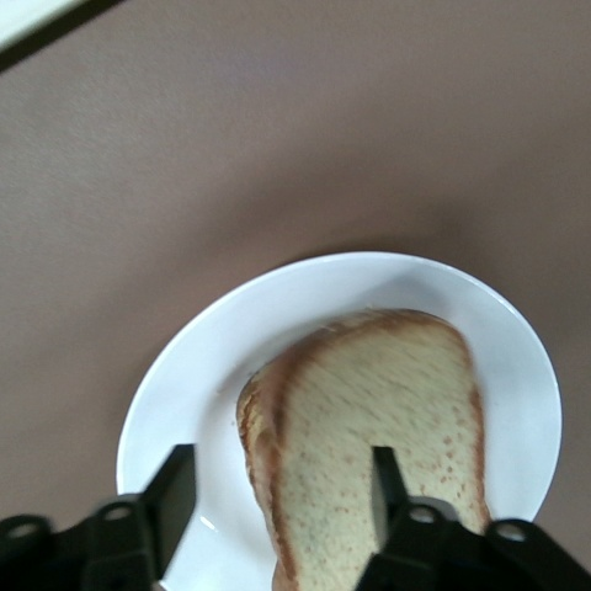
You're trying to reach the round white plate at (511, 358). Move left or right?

right

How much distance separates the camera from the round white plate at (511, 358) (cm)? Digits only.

23.9

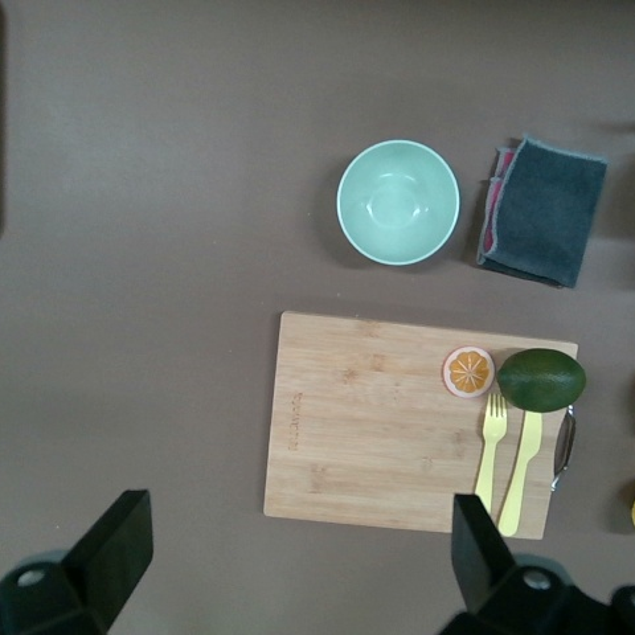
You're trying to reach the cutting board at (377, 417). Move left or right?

right

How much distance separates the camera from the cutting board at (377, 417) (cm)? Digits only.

57.9

